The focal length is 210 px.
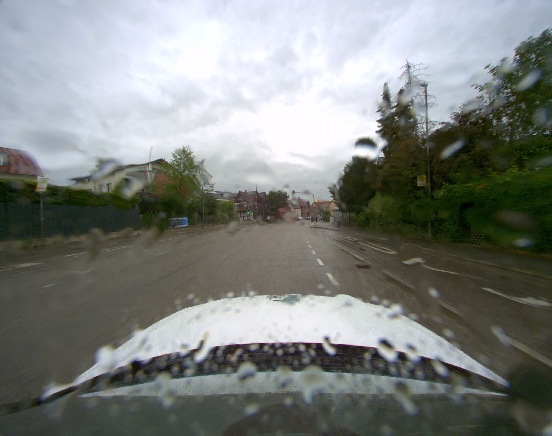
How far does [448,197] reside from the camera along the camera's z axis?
956 cm

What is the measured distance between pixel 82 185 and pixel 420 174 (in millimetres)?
49831

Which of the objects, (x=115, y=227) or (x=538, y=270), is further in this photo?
(x=115, y=227)

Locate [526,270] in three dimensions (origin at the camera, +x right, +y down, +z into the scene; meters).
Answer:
(5.98, 1.28, 5.01)

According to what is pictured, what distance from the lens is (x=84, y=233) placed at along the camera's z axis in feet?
39.8

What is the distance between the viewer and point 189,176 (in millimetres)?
26024

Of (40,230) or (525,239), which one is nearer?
(525,239)

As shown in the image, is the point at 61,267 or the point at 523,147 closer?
the point at 61,267

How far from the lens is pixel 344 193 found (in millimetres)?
21972

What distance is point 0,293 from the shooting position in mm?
4194

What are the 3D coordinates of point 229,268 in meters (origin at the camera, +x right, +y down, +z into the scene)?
(-1.59, 1.62, 6.55)

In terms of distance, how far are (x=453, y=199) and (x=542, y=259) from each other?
13.0ft

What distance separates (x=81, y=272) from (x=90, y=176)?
33.8 meters

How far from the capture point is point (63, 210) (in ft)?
36.1

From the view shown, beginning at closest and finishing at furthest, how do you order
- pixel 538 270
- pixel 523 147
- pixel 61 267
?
pixel 538 270, pixel 61 267, pixel 523 147

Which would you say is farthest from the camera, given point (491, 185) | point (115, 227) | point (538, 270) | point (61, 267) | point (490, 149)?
point (115, 227)

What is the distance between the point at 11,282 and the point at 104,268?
172 cm

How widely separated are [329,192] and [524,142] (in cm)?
1713

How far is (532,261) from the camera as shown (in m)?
5.68

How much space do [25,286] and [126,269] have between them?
1940 mm

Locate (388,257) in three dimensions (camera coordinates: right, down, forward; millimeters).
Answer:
(3942, 1467, 7526)

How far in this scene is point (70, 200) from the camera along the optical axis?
1152 cm

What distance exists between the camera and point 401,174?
10932 millimetres
